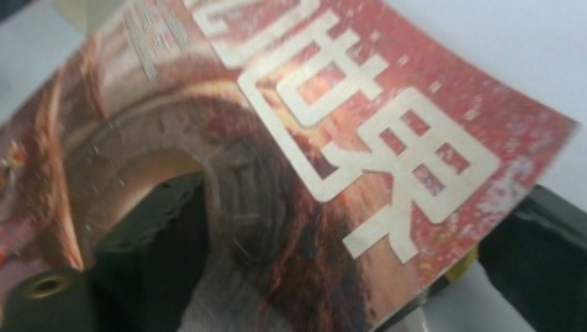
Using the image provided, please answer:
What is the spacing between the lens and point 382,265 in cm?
10.2

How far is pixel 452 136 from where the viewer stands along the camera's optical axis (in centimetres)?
10.9

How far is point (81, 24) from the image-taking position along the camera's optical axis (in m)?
0.28

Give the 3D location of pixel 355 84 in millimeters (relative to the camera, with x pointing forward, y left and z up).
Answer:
(132, -21, 28)

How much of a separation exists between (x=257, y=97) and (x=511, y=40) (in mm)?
109

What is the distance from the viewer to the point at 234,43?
0.521ft

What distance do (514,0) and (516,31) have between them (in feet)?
0.06

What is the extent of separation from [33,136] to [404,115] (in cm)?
16.9

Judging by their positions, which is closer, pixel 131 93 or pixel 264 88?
pixel 264 88

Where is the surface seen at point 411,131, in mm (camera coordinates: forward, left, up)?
(116, -36, 10)

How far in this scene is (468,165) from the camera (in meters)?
0.10

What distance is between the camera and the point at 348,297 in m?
0.10

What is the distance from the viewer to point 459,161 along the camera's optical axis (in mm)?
105

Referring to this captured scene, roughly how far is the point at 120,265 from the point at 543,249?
0.07 meters

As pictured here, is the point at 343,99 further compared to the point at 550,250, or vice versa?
the point at 343,99

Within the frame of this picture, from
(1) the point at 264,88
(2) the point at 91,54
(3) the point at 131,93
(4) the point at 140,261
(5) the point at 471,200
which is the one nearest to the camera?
(4) the point at 140,261

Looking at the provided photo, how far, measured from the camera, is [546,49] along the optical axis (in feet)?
0.50

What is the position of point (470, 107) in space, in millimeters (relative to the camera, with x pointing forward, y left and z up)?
(112, -52, 17)

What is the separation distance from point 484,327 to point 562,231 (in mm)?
60

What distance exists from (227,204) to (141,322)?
0.216 ft

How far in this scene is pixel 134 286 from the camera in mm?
65

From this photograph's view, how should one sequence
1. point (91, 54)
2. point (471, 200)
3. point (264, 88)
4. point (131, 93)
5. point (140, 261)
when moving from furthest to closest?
point (91, 54) → point (131, 93) → point (264, 88) → point (471, 200) → point (140, 261)

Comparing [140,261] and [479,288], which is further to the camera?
[479,288]
